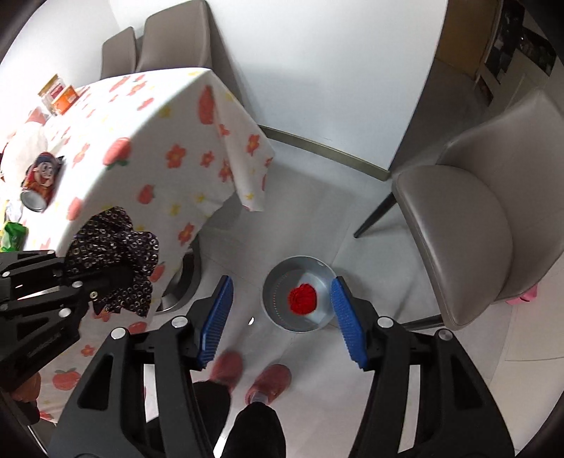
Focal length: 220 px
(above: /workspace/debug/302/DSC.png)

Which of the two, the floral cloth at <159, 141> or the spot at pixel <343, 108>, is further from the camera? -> the spot at pixel <343, 108>
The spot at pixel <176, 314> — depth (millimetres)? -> 819 mm
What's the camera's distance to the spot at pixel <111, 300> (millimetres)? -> 115 mm
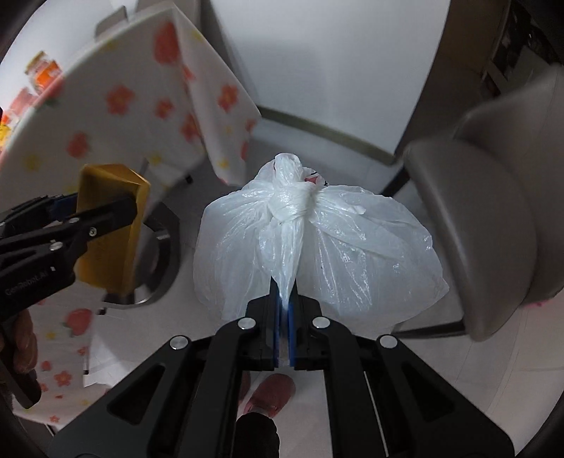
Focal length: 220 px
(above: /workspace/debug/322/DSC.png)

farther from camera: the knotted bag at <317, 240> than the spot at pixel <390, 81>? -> nope
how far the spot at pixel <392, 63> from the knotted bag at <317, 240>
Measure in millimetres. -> 718 mm
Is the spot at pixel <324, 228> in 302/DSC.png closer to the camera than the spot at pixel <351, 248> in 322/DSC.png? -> nope
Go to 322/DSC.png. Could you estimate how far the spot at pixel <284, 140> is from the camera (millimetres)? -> 958 mm
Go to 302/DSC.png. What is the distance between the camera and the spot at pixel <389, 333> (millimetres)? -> 66 mm
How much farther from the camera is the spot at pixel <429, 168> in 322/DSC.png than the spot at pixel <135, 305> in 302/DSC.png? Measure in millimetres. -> 224 mm
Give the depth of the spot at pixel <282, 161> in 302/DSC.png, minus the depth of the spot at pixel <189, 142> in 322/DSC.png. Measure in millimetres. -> 764 mm
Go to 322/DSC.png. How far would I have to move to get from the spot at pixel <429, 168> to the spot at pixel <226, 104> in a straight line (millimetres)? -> 404 mm
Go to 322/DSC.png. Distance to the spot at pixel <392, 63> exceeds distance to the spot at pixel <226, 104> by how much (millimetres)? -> 148 mm
